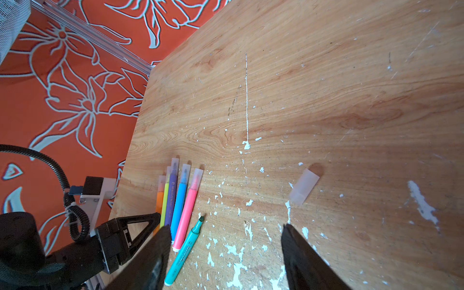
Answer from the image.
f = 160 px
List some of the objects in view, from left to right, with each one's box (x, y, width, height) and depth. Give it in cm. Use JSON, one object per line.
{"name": "translucent marker cap", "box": [158, 175, 8, 17], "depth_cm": 36.9}
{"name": "teal marker", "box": [164, 216, 40, 70], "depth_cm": 25.7}
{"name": "purple marker", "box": [165, 158, 14, 68], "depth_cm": 33.0}
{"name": "blue marker", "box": [170, 164, 21, 77], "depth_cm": 30.5}
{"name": "translucent marker cap", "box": [171, 158, 8, 18], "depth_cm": 35.9}
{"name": "pink marker", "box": [173, 168, 30, 84], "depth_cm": 28.5}
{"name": "translucent marker cap", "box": [180, 164, 11, 20], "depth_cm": 32.4}
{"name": "translucent marker cap", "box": [190, 168, 13, 23], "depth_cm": 29.3}
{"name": "translucent marker cap", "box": [289, 169, 30, 36], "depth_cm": 17.1}

